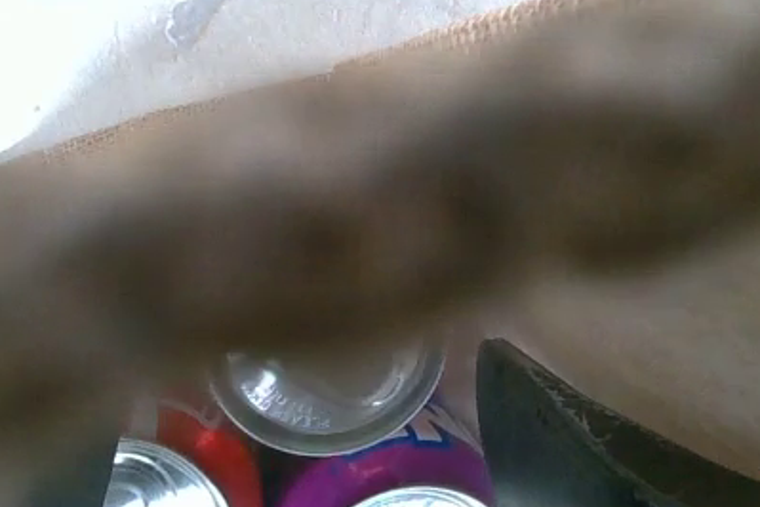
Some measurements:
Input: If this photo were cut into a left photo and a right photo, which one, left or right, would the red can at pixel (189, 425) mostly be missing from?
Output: right
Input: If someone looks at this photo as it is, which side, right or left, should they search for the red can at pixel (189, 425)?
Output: left
